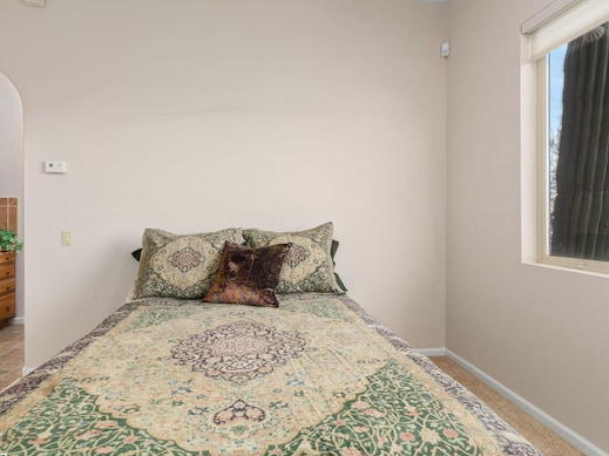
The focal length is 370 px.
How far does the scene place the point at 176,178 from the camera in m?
2.68

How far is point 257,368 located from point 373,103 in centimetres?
236

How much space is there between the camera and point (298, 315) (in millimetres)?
1817

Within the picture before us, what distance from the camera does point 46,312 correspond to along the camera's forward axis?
2538 millimetres

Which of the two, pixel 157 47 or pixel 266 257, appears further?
pixel 157 47

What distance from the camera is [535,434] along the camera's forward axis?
2002 millimetres

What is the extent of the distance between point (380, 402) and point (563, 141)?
196 cm

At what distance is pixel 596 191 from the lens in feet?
6.43

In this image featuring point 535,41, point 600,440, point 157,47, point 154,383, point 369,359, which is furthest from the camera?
point 157,47

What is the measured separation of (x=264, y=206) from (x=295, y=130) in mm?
621

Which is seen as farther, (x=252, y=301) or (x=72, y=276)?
(x=72, y=276)

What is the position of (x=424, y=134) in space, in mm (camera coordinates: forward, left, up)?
(3035, -936, 740)

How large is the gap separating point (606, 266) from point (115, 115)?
306 cm

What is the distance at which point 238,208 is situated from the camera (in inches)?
109

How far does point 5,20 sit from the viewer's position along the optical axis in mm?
2459

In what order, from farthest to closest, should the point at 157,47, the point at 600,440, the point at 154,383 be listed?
the point at 157,47, the point at 600,440, the point at 154,383

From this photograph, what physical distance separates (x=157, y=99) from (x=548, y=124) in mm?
2527

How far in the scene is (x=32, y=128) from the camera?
8.19 feet

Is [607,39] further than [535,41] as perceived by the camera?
No

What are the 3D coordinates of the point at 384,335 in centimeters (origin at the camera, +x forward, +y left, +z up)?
(156, -32, -44)

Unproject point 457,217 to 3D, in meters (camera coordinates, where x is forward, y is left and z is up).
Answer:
(2.94, -1.15, 0.08)

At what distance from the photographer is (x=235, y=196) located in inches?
108

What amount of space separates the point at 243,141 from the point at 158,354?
6.04ft
